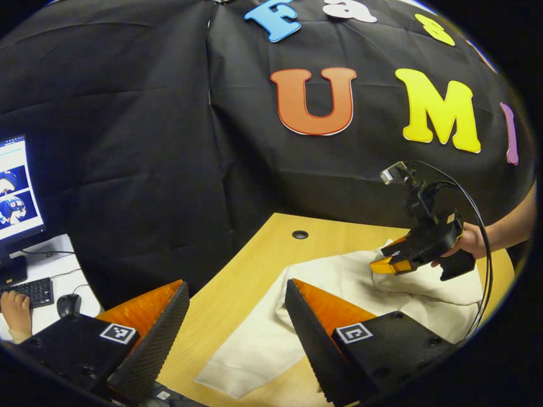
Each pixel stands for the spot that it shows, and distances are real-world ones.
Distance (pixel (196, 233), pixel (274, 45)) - 958 mm
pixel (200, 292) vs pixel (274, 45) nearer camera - pixel (200, 292)
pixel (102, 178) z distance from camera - 479 mm
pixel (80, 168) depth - 410 mm
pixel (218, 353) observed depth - 235 mm
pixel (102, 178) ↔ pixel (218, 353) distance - 634 mm
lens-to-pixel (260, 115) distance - 718 mm
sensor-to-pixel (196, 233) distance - 781 mm
